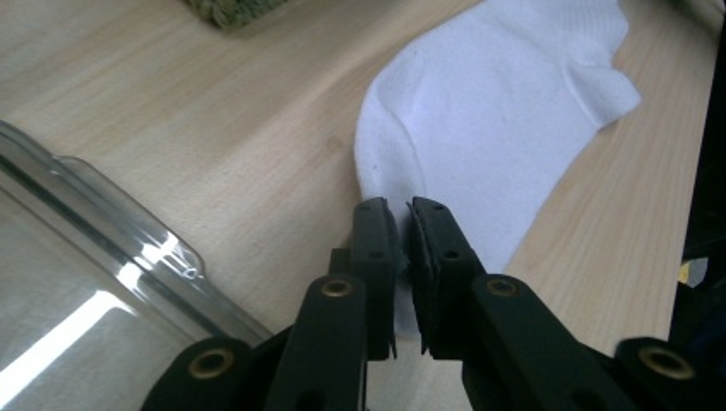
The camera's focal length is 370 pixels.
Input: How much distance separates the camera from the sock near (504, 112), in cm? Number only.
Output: 15.3
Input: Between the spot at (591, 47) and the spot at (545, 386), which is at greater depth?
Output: spot at (591, 47)
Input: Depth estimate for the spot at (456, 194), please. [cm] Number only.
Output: 12.4
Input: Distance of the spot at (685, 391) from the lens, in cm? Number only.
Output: 4.8
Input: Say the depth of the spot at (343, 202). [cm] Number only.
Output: 11.4
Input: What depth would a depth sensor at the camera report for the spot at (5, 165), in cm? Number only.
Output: 8.3
